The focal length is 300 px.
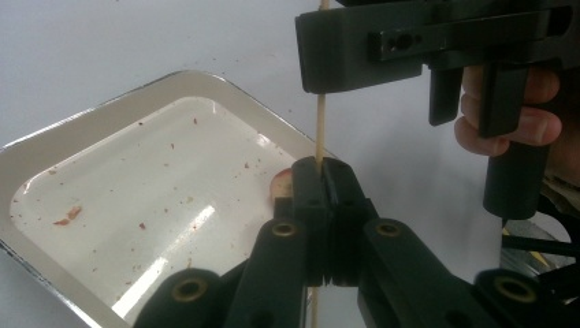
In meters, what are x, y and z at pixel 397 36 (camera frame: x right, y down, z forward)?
(0.033, -0.040, 0.092)

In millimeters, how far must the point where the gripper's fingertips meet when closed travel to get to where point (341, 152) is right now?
128

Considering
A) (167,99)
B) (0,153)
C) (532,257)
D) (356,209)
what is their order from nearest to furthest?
(356,209)
(0,153)
(167,99)
(532,257)

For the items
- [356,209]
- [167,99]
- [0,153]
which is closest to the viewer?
[356,209]

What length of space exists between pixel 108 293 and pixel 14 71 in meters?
0.151

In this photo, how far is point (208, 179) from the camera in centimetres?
17.5

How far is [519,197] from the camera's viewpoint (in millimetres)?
175

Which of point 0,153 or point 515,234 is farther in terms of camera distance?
point 515,234

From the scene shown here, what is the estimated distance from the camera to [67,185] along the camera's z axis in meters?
0.145

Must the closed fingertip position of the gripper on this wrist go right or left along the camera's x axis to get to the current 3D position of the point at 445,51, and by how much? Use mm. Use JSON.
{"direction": "right", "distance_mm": 41}

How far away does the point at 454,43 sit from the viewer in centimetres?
9.3

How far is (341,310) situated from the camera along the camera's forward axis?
15.8 cm

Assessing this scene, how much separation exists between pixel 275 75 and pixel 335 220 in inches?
8.52

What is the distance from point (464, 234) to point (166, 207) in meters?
0.216

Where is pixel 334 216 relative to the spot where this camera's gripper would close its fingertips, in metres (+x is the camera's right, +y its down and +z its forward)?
(0.002, 0.006, -0.035)

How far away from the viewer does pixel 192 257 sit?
145mm

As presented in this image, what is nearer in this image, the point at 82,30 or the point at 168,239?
the point at 168,239

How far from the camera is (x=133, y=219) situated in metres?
0.146

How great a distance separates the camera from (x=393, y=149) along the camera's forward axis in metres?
0.263

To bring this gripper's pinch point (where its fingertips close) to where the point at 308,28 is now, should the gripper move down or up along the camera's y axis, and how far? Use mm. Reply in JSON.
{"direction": "up", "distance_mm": 48}

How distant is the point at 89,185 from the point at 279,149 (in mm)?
114

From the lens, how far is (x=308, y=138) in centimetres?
20.4

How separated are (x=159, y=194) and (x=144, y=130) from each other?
0.154ft

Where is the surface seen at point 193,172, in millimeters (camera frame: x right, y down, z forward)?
(-57, 5, 174)

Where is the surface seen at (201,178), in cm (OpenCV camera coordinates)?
(-5.2, 0.8, 17.4)

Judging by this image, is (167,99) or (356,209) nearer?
(356,209)

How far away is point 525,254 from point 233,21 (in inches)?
58.58
